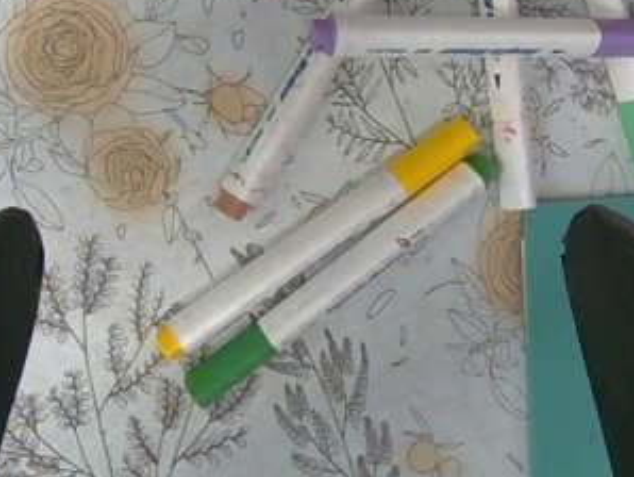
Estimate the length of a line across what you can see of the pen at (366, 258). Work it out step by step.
Real span ≈ 12.2 cm
Opposite edges: (192, 394), (491, 162)
Span in pixels = sqrt((491 - 192)^2 + (394 - 162)^2) = 378 px
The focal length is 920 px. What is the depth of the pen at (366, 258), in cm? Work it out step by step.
Depth = focal length * real span / span in pixels = 920 * 12.2 / 378 = 29.7 cm
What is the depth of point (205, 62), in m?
0.297
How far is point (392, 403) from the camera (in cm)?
31.1
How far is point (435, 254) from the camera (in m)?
0.311
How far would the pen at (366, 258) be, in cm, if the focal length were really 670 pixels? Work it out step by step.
Depth = focal length * real span / span in pixels = 670 * 12.2 / 378 = 21.6 cm
